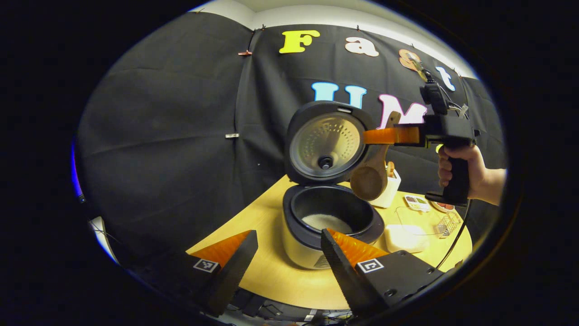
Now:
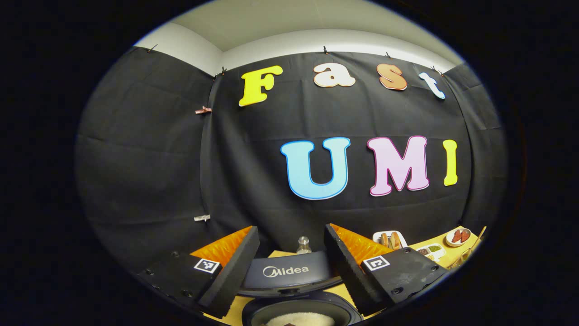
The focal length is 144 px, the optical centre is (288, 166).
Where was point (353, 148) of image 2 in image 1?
[367, 96]
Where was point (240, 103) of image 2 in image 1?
[281, 51]
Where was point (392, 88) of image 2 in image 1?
[408, 67]
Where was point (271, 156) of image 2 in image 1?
[303, 89]
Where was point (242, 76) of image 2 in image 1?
[283, 33]
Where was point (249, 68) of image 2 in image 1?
[289, 28]
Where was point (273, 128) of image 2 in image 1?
[307, 70]
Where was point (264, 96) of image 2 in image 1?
[302, 49]
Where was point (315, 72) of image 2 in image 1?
[347, 41]
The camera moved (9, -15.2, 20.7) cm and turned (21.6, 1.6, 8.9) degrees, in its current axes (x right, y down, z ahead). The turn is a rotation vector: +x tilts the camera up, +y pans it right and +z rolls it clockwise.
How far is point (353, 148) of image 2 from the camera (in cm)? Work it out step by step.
Same point in image 1: (367, 96)
Lens distortion: too large to triangulate
Depth by eye ≈ 59.4 cm
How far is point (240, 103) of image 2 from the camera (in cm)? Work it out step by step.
Same point in image 1: (281, 51)
Lens distortion: too large to triangulate
Depth by eye ≈ 75.7 cm
